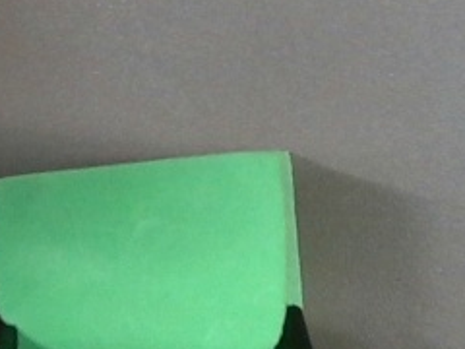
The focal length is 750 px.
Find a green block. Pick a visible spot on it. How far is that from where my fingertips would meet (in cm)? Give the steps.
Where the fingertips would meet: at (147, 342), depth ≈ 16.4 cm
Green block: at (146, 278), depth ≈ 13.5 cm
Ahead = object depth - fingertip depth = 13.5 - 16.4 = -2.9 cm
Right of the fingertips ≈ 0.2 cm
Down from the fingertips ≈ -2.2 cm
Straight-line distance = √(ahead² + right² + down²) = √((-2.9)² + 0.2² + (-2.2)²) = 3.6 cm
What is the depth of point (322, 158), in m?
0.192
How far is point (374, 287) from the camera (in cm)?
18.5
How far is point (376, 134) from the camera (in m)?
0.189
